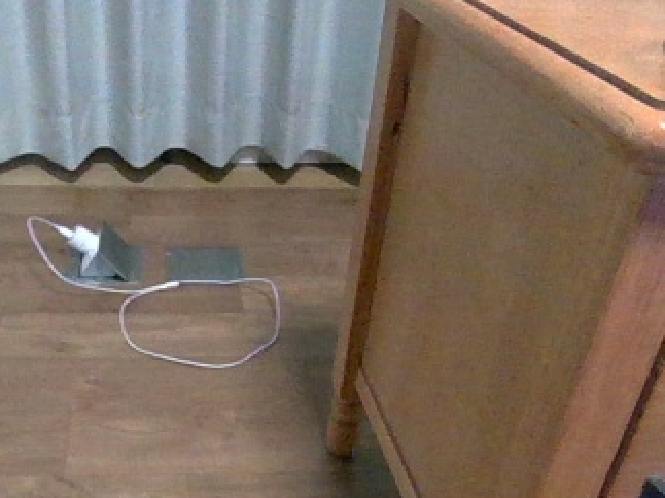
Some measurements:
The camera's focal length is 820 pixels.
For this image, determine the depth of the nightstand at (513, 324). In cm, please. No need to be exact. 50 cm
Depth reading at the spot at (3, 40)? In cm, please. No need to be exact. 150 cm
Looking at this photo, what's the depth of the spot at (17, 77)? In cm, please. No need to be exact. 154 cm
Where along the depth axis is the spot at (219, 324), counting from the camera? In cm, please. No need to be exact. 121 cm
camera to the spot at (297, 357) distance pls
In cm, please. No need to be exact. 115 cm
